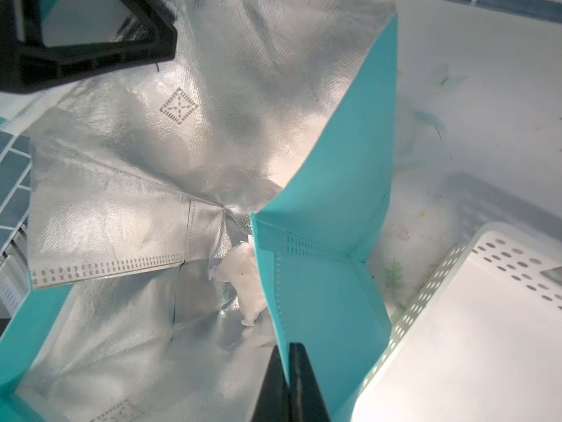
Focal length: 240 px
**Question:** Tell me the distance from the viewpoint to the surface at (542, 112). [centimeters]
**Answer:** approximately 30.3 cm

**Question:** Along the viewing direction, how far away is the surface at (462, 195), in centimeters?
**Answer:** approximately 30.4 cm

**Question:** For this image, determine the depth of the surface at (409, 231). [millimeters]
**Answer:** approximately 310 mm

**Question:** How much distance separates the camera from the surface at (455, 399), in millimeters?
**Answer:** approximately 255 mm

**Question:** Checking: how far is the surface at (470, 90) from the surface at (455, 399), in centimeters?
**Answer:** approximately 36.8 cm

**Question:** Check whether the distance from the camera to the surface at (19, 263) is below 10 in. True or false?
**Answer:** false

